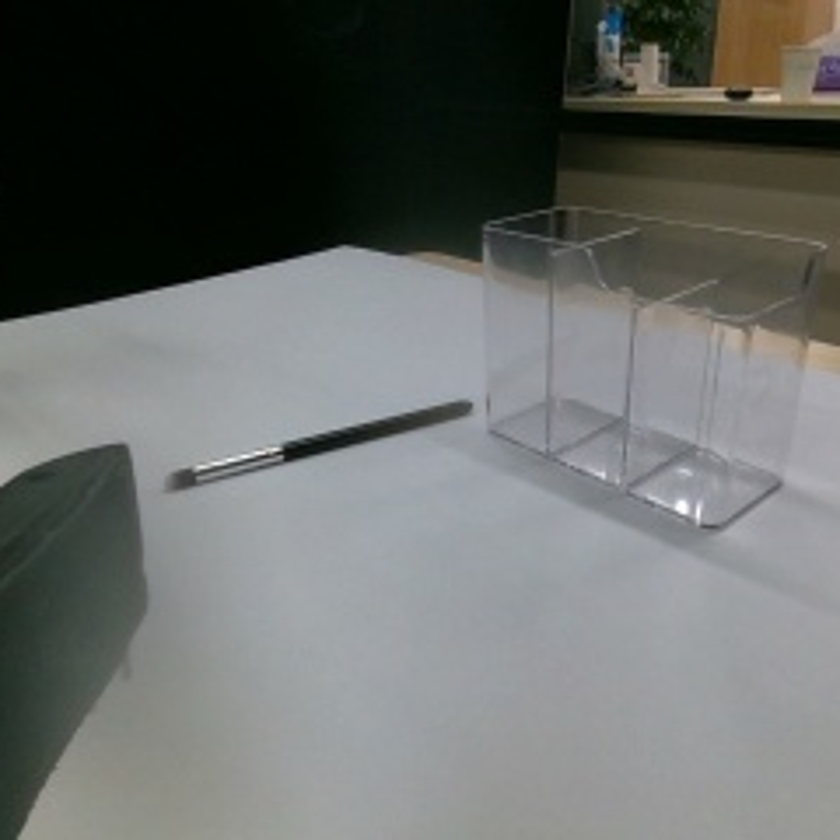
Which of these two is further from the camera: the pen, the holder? the pen
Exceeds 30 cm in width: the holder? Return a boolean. false
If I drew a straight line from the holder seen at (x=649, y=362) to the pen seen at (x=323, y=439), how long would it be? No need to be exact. 16 cm
